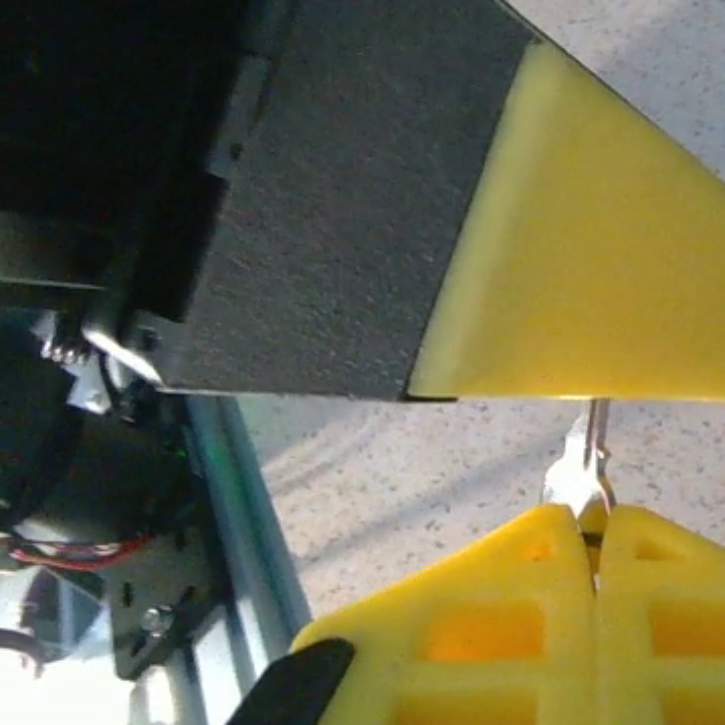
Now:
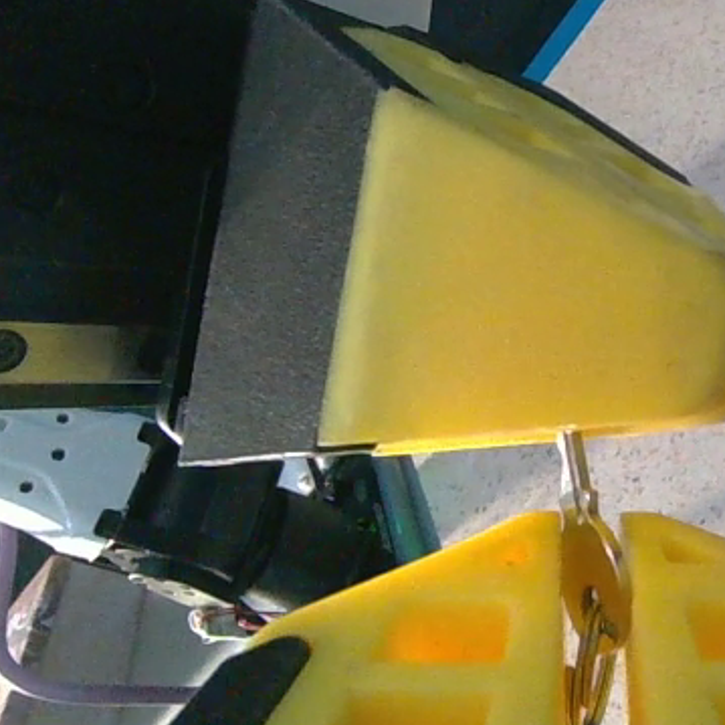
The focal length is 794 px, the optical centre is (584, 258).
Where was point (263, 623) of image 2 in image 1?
[45, 555]
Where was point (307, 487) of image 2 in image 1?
[100, 406]
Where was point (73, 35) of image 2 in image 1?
moved
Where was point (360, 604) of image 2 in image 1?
on the gripper
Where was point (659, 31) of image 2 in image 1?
out of view
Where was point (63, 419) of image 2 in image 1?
out of view
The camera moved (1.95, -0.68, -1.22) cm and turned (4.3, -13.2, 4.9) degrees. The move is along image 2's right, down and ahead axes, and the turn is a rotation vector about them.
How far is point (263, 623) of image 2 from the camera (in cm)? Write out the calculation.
Same point in image 1: (45, 555)
Lens distortion: too large to triangulate
Estimated depth ≈ 44.1 cm
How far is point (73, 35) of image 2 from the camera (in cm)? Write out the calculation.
Same point in image 1: it moved, so can't triangulate
Estimated depth ≈ 9.7 cm
